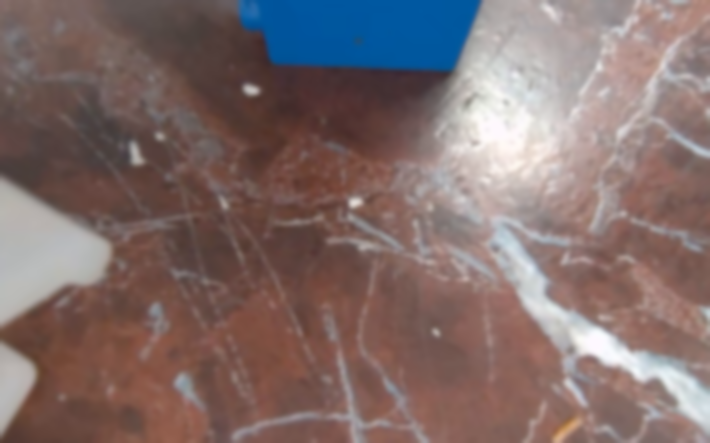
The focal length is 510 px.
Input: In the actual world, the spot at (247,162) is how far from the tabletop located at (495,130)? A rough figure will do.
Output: 51 millimeters
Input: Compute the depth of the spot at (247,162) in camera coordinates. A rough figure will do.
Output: 104 millimeters
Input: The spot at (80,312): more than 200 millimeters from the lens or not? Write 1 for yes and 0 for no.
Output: 0
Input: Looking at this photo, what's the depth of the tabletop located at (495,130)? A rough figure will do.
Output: 108 millimeters
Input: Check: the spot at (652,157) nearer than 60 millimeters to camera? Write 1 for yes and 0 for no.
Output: 0
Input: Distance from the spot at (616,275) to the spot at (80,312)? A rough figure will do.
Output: 104 millimeters
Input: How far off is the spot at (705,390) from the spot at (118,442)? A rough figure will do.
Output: 112 millimeters
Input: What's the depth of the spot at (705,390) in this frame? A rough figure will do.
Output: 98 millimeters
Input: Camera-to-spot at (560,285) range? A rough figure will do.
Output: 101 millimeters
